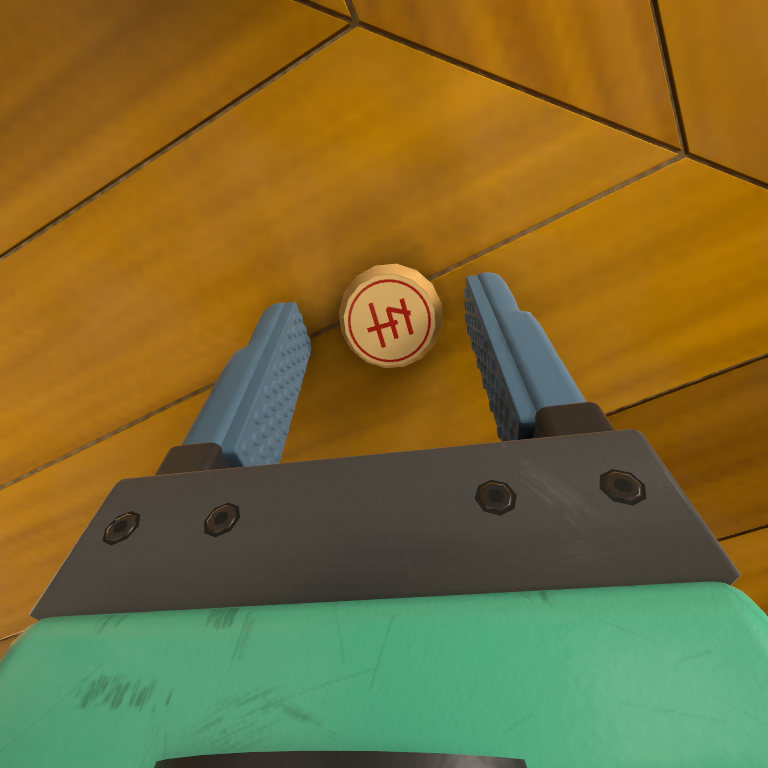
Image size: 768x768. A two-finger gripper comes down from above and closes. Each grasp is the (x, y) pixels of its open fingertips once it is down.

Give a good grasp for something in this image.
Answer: [[311, 285], [471, 338]]

